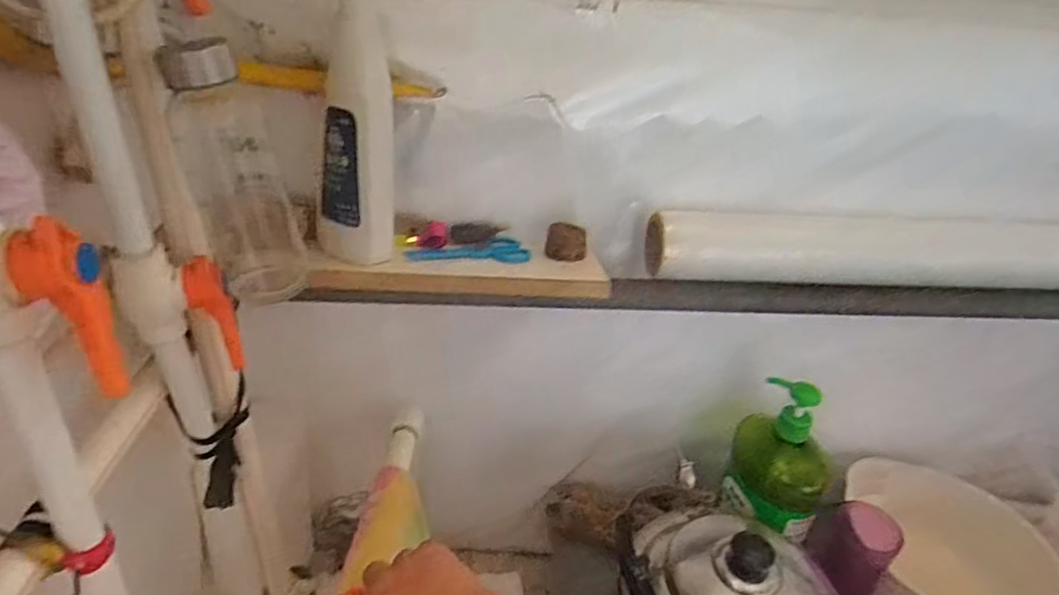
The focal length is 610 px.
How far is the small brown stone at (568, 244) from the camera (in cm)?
61.1
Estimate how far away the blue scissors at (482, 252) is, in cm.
60.7
